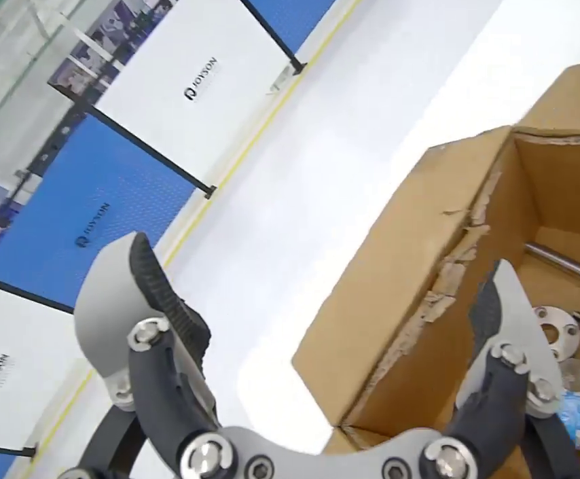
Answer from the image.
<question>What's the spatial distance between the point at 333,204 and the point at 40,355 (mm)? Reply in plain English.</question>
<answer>The segment joining the point at 333,204 and the point at 40,355 has a length of 2579 millimeters.</answer>
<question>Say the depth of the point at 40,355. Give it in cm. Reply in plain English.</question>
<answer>The camera sees the point at 40,355 at a depth of 259.6 centimeters.</answer>
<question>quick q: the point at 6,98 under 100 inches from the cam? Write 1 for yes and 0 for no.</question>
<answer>0</answer>
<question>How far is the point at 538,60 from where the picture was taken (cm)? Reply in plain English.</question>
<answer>Looking through the camera, the point at 538,60 is about 48.5 centimeters away.</answer>
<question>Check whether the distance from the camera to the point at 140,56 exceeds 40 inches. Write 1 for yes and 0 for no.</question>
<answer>1</answer>
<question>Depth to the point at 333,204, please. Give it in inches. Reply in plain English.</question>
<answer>In camera coordinates, the point at 333,204 has a depth of 66.8 inches.</answer>
